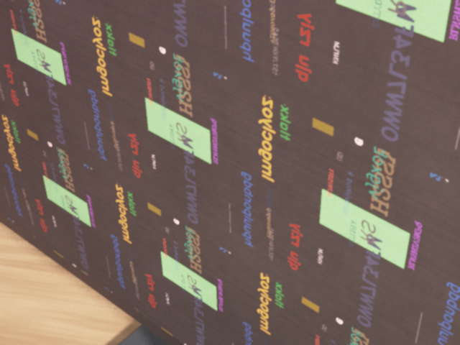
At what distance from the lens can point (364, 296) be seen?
0.31 metres

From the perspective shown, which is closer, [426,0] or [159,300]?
[426,0]

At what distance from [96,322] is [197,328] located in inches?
7.14

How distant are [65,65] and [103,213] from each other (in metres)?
0.09

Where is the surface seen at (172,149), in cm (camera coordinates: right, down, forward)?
(-2.5, -1.0, 34.5)

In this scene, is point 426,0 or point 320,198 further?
point 320,198

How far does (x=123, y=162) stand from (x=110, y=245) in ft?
0.23

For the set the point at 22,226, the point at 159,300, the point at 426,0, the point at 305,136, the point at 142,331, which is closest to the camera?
the point at 426,0

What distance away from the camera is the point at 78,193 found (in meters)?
0.43

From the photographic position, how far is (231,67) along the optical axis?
292 millimetres

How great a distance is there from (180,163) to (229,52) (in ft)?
0.24

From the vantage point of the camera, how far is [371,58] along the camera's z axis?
24.6 cm

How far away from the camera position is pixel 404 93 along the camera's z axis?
0.24m

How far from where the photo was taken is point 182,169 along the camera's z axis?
34.8 cm

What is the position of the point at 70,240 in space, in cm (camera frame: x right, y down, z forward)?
(-9.2, 3.9, 46.4)

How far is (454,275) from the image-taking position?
26.9cm

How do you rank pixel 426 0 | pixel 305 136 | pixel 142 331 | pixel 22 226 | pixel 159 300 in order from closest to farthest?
pixel 426 0, pixel 305 136, pixel 159 300, pixel 22 226, pixel 142 331

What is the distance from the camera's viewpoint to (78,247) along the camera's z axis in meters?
0.46

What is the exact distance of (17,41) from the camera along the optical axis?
38.8 centimetres

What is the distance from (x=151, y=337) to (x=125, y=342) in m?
0.02

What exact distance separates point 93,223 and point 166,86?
0.437 ft

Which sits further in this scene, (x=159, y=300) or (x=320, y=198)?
(x=159, y=300)

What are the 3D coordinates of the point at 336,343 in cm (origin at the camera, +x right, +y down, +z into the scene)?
(4.5, 7.2, 33.6)
